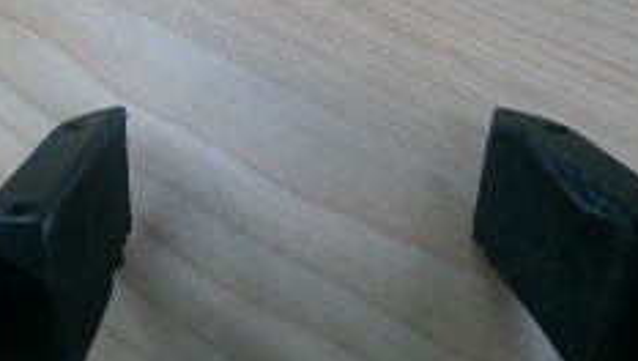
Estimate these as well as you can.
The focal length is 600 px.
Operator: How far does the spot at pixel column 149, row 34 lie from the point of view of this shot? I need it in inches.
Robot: About 5.0in
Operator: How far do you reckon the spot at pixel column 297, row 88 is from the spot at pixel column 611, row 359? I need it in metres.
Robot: About 0.073m
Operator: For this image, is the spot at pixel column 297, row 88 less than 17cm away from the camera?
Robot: Yes
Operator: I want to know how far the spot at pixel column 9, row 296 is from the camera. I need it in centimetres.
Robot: About 6.4cm
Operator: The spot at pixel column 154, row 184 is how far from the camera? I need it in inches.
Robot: About 4.4in
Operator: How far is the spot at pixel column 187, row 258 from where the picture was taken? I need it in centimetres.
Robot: About 10.7cm
